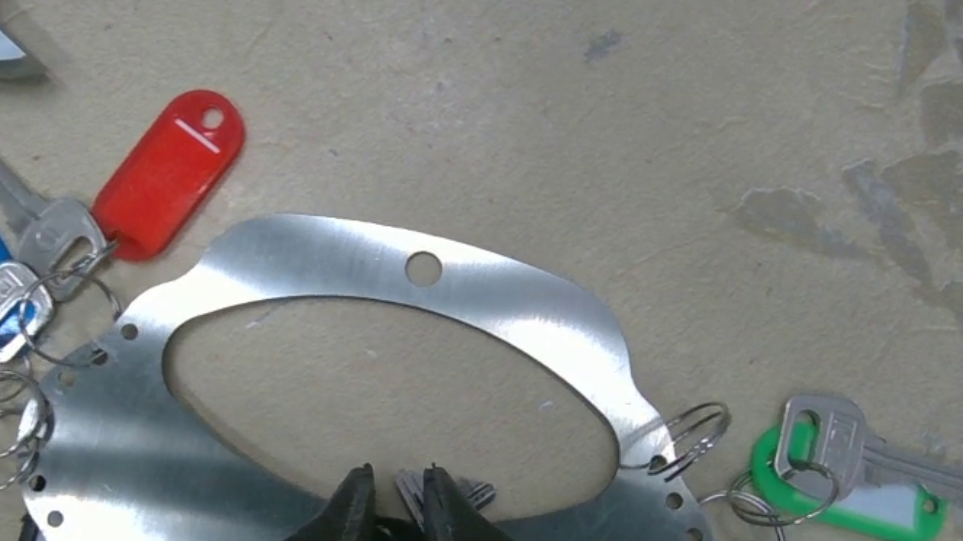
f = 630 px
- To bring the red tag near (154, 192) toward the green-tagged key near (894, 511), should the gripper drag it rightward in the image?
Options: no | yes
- yes
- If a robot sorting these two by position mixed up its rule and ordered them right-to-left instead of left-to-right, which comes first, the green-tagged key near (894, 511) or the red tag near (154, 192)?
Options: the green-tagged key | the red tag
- the green-tagged key
